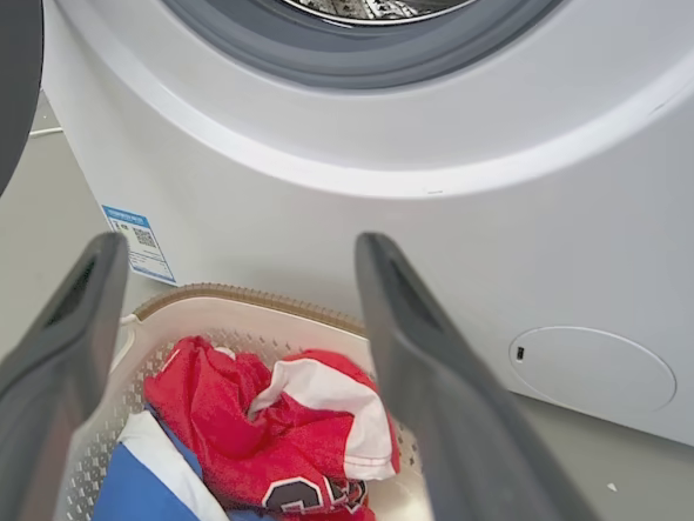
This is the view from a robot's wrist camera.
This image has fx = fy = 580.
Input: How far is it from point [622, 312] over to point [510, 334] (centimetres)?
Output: 8.8 centimetres
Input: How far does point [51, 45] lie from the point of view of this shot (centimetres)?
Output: 47.0 centimetres
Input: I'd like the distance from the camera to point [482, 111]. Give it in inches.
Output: 15.4 inches
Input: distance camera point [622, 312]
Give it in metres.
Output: 0.447 metres
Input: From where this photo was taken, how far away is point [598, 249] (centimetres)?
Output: 41.6 centimetres
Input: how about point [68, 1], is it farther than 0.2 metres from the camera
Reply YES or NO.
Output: YES
